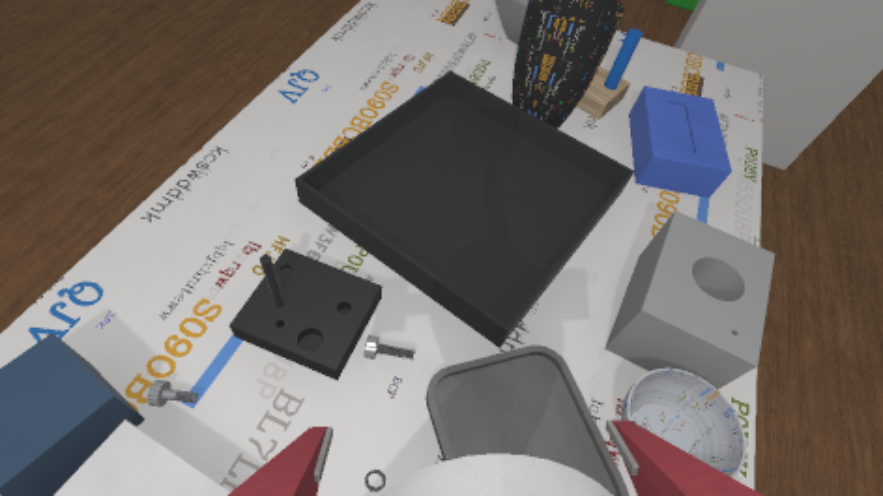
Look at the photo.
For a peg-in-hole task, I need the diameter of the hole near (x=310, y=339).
~0.021 m
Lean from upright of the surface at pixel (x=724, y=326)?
~88°
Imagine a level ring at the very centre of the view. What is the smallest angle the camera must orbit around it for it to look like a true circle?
~38°
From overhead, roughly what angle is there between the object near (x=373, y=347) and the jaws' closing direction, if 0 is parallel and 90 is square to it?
~10°
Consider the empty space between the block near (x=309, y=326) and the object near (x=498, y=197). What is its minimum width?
~0.030 m
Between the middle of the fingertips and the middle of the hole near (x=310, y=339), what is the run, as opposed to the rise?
~0.149 m
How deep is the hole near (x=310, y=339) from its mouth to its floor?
~0.011 m
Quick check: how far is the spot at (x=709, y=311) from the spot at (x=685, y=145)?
~0.247 m
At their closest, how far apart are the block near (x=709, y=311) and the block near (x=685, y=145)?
~0.107 m
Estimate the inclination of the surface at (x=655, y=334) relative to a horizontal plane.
~90°
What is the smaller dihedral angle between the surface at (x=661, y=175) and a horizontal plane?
~90°
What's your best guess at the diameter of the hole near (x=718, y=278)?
~0.043 m
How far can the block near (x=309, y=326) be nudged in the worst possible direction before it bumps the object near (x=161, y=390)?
~0.054 m
